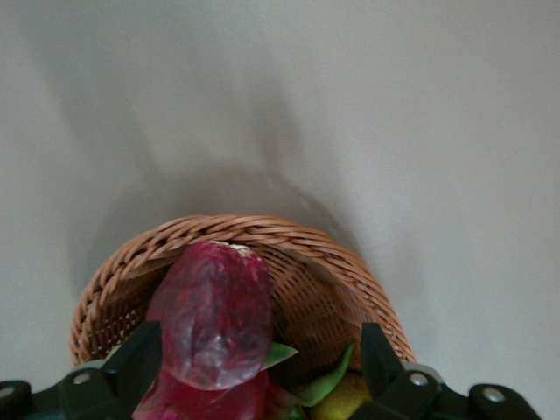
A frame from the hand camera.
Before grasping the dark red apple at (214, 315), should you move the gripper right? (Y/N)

N

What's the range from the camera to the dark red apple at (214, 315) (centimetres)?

18.6 cm

